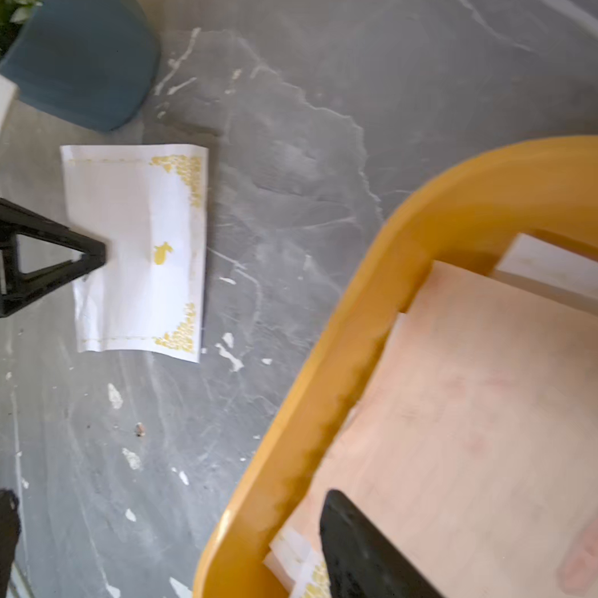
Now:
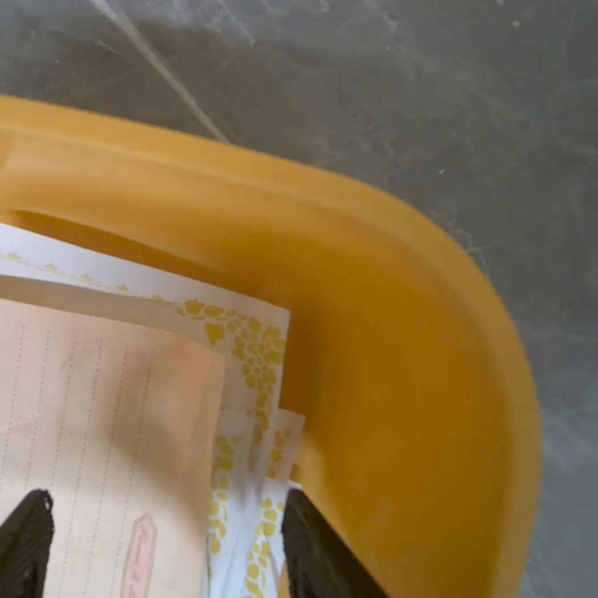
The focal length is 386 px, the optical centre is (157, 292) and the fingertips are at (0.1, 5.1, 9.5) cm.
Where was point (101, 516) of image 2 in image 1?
[561, 483]
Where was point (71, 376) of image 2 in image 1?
[563, 362]
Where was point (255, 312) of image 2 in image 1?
out of view
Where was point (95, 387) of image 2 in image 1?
[589, 377]
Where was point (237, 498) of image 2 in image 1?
out of view
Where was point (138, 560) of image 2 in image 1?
out of view
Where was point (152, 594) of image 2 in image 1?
out of view
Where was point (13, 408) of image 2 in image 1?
[495, 368]
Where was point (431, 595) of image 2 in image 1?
out of view
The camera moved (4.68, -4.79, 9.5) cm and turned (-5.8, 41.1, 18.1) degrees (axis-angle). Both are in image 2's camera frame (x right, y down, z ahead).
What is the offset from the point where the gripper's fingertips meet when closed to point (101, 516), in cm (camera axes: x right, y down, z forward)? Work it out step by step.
In image 1: (561, 483)
Lens distortion: small
Corrected for the turn = (561, 483) rotated by (5.8, -41.1, -18.1) degrees = (209, 331)
Parallax in y = 331 − 516 = -185 px
Pixels from centre = 331 − 292 = 39 px
Depth = (focal length × move down − pixels from centre × move ahead) ÷ parallax = (386 × (-4.79) − 39 × 9.5) ÷ (-185) = (-1848.94 − 370.5) ÷ (-185) = -2219.44 ÷ (-185) = 12.0 cm
Right of the camera ≈ -1.8 cm
Down from the camera ≈ 6.5 cm
Offset = (right, down, depth) − fingertips = (-1.8, 6.5, 12.0) − (0.1, 5.1, 9.5) = (-1.9, 1.4, 2.5) cm
Is that point where the fingertips would close? no
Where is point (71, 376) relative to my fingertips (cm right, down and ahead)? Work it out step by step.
In image 1: (563, 362)
Lens distortion: small
Corrected for the turn = (563, 362) rotated by (5.8, -41.1, -18.1) degrees = (192, 253)
Parallax in y = 253 − 376 = -123 px
Pixels from centre = 253 − 292 = -39 px
Depth = (focal length × move down − pixels from centre × move ahead) ÷ parallax = (386 × (-4.79) − (-39) × 9.5) ÷ (-123) = (-1848.94 − (-370.5)) ÷ (-123) = -1478.44 ÷ (-123) = 12.0 cm
Right of the camera = (x − centre x) × depth ÷ focal length = (71 − 157) × 12.0 ÷ 386 = -2.7 cm
Down from the camera = (y − centre y) × depth ÷ focal length = (376 − 292) × 12.0 ÷ 386 = 2.6 cm
Offset = (right, down, depth) − fingertips = (-2.7, 2.6, 12.0) − (0.1, 5.1, 9.5) = (-2.8, -2.5, 2.5) cm
Is that point where the fingertips would close? no
